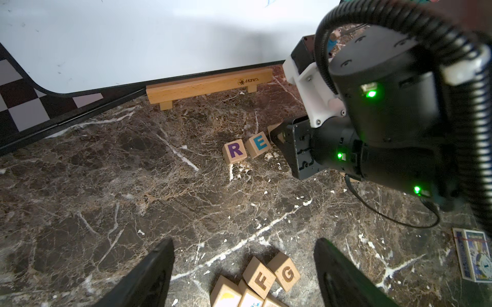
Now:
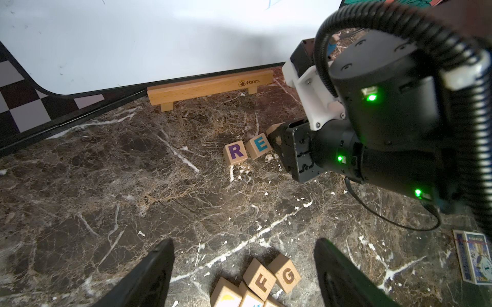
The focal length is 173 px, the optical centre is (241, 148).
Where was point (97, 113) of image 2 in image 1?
[96, 112]
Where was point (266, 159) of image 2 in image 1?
[265, 158]
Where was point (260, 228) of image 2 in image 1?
[259, 226]
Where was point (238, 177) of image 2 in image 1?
[238, 176]
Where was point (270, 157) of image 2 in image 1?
[269, 156]
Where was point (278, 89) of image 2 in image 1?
[277, 87]
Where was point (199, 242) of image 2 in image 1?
[199, 240]
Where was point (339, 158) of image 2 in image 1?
[339, 155]
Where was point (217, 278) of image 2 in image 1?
[217, 277]
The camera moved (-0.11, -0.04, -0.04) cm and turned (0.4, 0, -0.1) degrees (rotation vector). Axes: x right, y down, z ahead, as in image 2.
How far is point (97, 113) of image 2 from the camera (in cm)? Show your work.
In image 1: (96, 112)
Lens distortion: small
With the camera's turn undone = (96, 112) rotated by (-0.4, 0, 0.1) degrees = (96, 113)
Disparity in x = 96 − 97 = -1 px, too small to triangulate
Depth ≈ 25.3 cm
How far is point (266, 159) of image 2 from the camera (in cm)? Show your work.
In image 1: (265, 158)
Lens distortion: small
With the camera's turn undone = (265, 158) rotated by (-0.4, 0, 0.1) degrees = (265, 159)
Disparity in x = 265 − 266 = -1 px, too small to triangulate
Depth ≈ 30.7 cm
